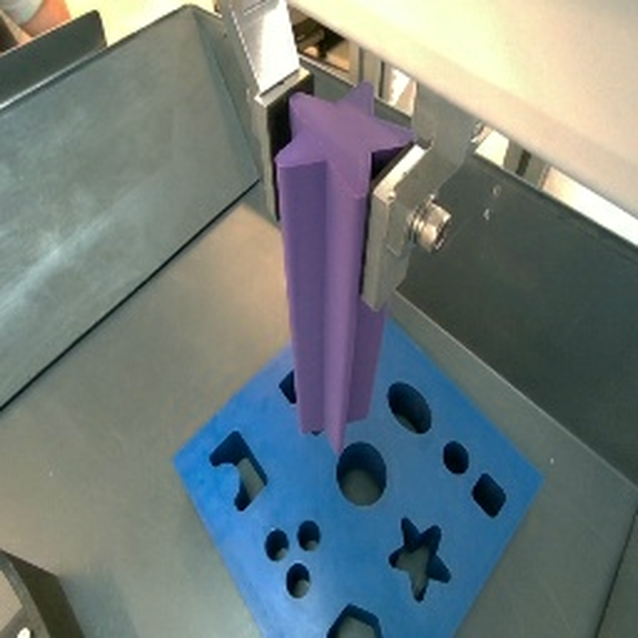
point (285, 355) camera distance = 39.0cm
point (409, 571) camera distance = 33.3cm
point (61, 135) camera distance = 45.3cm
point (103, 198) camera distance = 47.8cm
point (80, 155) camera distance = 46.5cm
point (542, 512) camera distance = 35.9cm
